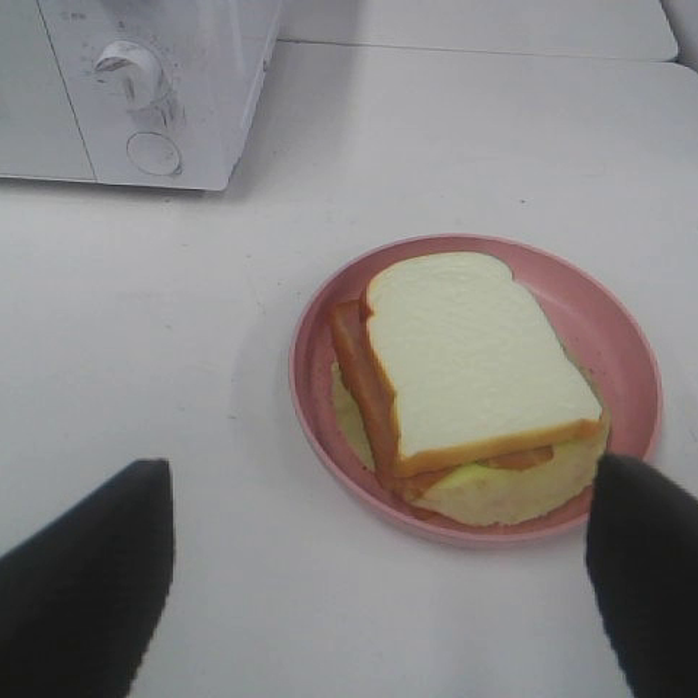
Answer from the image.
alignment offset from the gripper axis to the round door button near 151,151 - 148 mm left, 3 mm up
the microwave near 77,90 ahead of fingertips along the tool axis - 387 mm
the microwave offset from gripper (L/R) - 184 mm left
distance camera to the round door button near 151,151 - 495 mm
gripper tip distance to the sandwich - 243 mm
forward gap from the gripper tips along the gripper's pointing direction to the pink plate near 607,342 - 304 mm
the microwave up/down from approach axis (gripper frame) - 43 mm up
